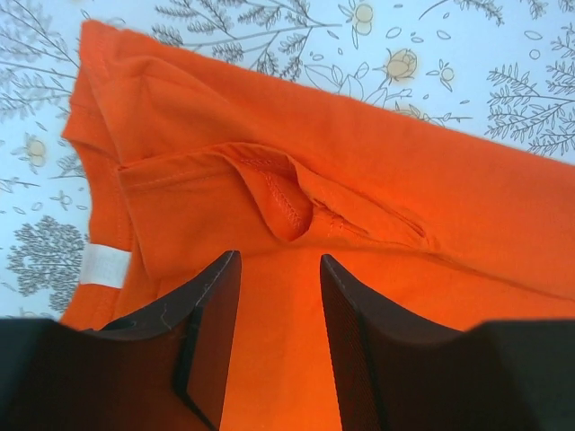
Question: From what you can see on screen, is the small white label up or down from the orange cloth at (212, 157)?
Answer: down

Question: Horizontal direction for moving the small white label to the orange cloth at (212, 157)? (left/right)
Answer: right

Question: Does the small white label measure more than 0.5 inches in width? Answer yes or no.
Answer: yes

